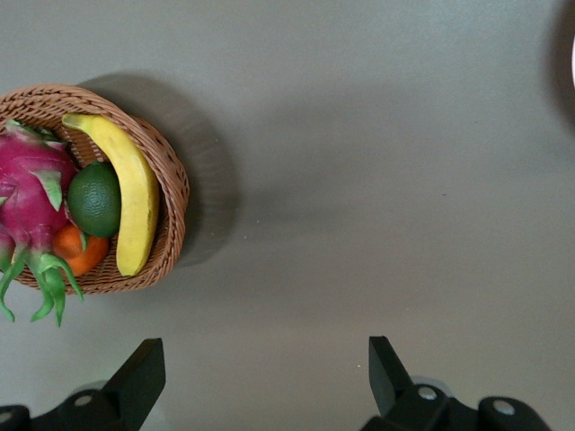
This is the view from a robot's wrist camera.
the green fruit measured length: 82 millimetres
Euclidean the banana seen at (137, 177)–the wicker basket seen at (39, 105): 122 millimetres
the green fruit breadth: 57 millimetres
